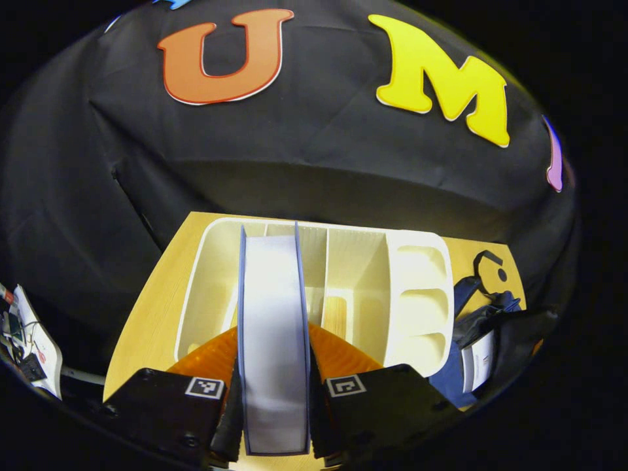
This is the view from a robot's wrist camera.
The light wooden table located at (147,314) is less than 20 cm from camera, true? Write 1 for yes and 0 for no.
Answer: 0
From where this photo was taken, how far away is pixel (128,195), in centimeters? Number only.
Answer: 45.9
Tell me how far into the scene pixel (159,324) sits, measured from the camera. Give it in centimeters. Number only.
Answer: 28.6
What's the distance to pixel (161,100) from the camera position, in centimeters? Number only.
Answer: 26.5
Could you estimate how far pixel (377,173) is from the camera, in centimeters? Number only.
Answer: 41.3
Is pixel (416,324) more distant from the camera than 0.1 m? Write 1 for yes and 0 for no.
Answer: 1
